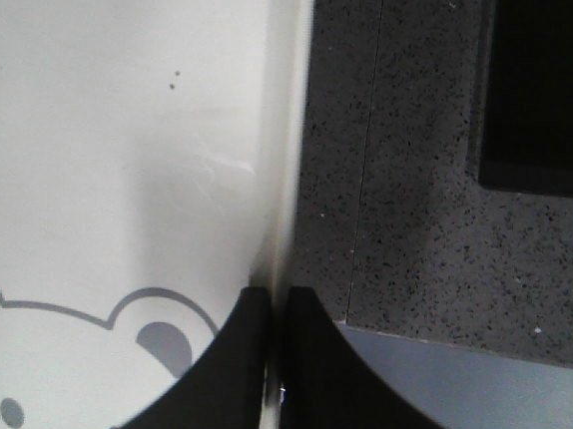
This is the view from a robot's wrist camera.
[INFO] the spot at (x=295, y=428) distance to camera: 9 cm
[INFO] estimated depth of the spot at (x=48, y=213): 14 cm
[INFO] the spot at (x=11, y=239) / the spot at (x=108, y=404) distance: 6 cm
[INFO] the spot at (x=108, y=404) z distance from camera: 15 cm
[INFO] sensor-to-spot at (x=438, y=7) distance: 28 cm
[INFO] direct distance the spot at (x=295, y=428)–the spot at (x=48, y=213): 10 cm
